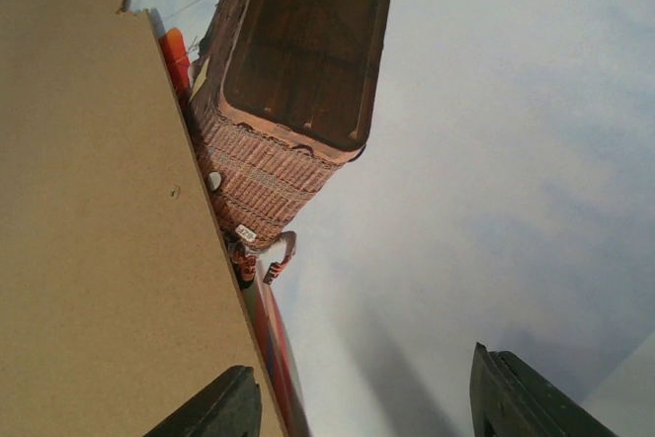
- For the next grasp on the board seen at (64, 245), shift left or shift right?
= left
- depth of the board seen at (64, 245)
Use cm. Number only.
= 19.6
